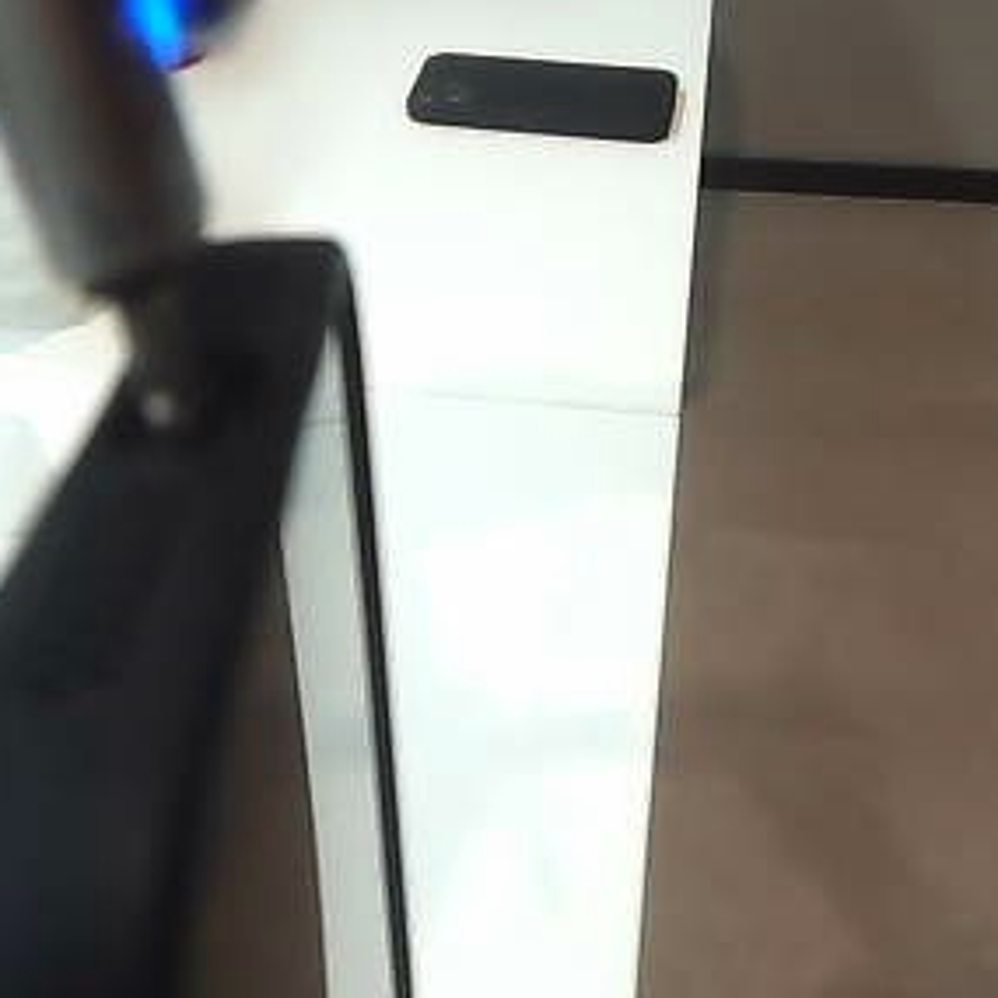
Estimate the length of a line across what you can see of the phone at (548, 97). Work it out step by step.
Physical size ≈ 16.5 cm
Edge pixels: (416, 86), (674, 108)
Apparent size = √((674 − 416)² + (108 − 86)²) = 259 px
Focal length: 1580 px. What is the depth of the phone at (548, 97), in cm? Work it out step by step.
Distance = focal length × physical size ÷ apparent size = 1580 × 16.5 ÷ 259 = 100.7 cm
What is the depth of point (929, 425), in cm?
201.6
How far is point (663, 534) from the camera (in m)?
0.697
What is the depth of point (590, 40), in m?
1.083
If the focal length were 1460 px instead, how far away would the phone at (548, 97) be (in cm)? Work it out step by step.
Distance = focal length × physical size ÷ apparent size = 1460 × 16.5 ÷ 259 = 93.0 cm
